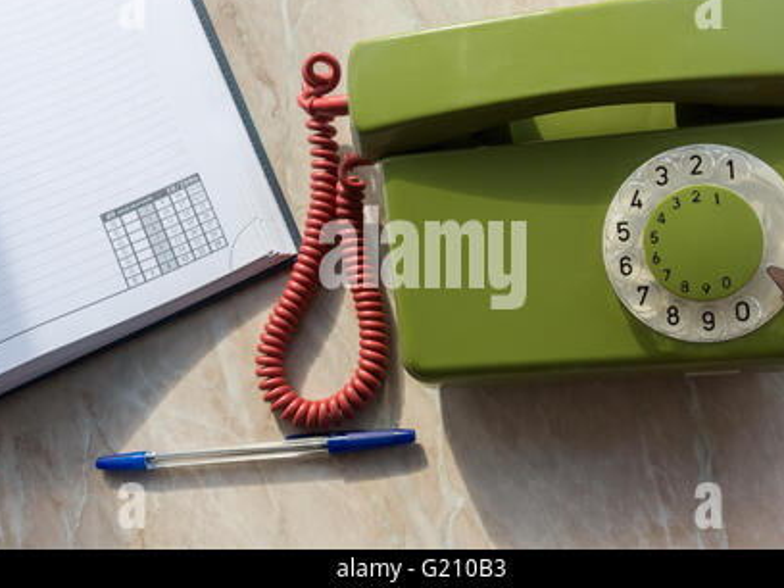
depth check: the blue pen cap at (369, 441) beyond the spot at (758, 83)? yes
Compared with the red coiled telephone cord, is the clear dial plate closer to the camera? yes
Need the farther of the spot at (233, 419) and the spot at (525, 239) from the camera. spot at (233, 419)
